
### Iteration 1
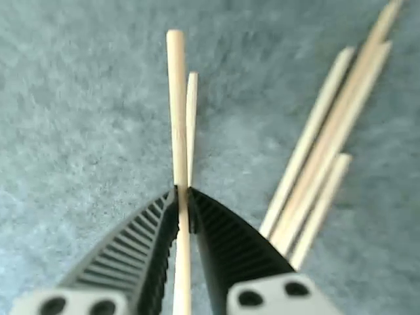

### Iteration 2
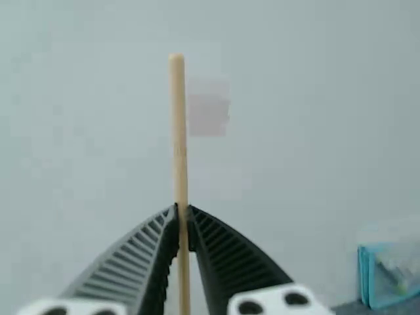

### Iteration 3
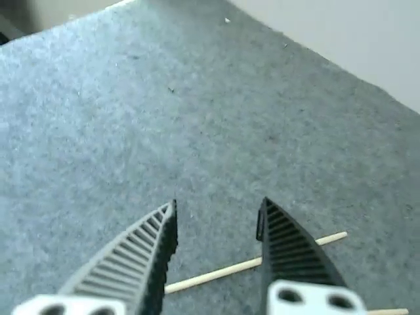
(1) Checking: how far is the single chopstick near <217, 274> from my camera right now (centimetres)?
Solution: 22.9 cm
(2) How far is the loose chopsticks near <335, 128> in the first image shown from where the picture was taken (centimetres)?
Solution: 15.6 cm
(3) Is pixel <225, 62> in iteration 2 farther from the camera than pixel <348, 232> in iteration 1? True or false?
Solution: True
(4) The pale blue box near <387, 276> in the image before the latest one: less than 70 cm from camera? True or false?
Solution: True
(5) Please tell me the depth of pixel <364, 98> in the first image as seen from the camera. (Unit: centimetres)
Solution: 15.0 cm
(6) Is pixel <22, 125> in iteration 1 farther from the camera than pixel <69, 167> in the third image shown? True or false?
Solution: False
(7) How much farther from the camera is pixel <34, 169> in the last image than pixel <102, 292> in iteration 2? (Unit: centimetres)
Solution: 17.6 cm
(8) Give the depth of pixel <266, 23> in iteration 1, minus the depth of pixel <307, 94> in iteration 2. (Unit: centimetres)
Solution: -28.4 cm
